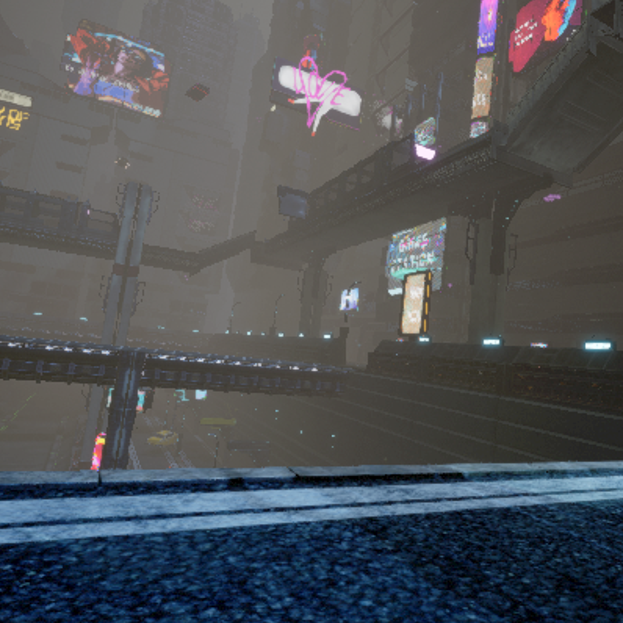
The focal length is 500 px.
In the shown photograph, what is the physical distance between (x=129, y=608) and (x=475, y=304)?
2623 centimetres

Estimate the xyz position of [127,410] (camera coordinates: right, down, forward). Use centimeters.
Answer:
(-927, 508, 2780)

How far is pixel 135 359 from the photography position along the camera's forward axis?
91.7 feet

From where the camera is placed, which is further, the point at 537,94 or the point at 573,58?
the point at 537,94

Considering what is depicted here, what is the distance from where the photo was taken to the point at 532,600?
6.48 ft

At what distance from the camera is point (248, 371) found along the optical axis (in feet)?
98.6

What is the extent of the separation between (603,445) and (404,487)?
14.8 meters

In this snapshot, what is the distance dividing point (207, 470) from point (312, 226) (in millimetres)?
42011

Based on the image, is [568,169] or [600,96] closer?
[600,96]

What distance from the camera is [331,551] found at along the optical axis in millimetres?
2369

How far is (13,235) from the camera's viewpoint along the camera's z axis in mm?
48344

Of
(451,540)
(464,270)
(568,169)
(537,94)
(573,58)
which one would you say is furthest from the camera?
(464,270)

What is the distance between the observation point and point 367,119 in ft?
234

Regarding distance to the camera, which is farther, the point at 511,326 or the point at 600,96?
the point at 511,326

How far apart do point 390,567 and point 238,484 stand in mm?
1489

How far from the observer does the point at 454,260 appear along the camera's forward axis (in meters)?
42.9

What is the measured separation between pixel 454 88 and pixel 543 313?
2501cm

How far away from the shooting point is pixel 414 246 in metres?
46.4

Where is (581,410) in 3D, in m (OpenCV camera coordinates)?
(9.24, 3.39, 16.12)

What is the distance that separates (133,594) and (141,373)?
93.5 ft

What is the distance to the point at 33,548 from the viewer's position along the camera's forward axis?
225 cm

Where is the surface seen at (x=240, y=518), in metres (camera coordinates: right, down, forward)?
(-0.35, 1.08, 2.75)

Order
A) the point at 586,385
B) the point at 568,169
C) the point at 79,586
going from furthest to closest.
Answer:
1. the point at 568,169
2. the point at 586,385
3. the point at 79,586
